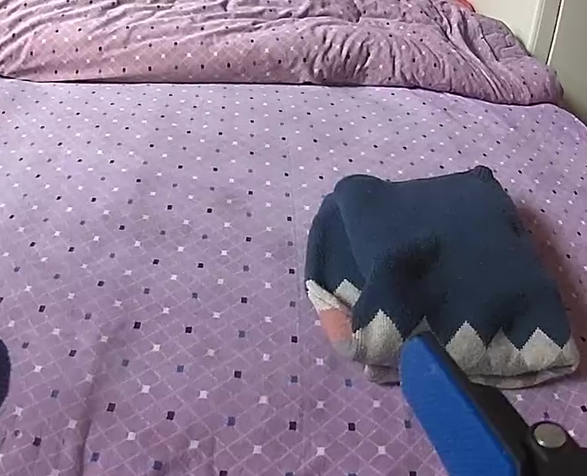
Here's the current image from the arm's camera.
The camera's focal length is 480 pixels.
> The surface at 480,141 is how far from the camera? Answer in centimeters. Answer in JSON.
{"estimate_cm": 84.0}
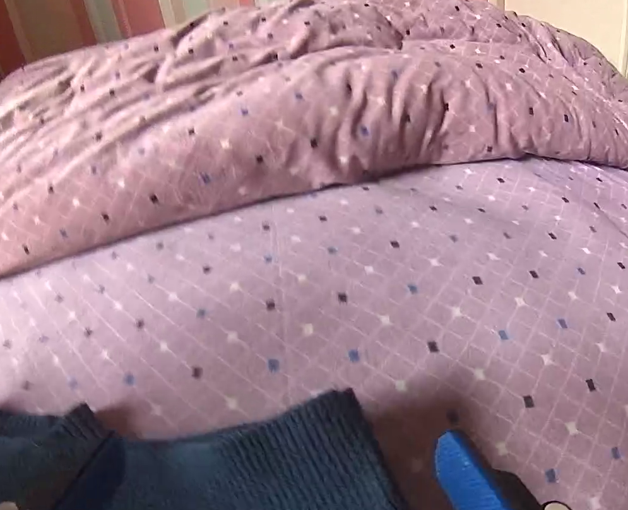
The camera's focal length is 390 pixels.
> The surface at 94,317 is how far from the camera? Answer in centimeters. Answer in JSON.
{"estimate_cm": 28.9}
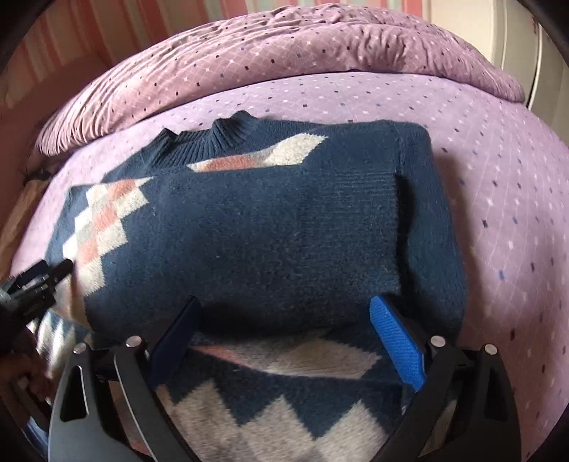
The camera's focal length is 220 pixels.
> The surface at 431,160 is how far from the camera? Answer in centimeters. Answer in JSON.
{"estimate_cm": 13.3}
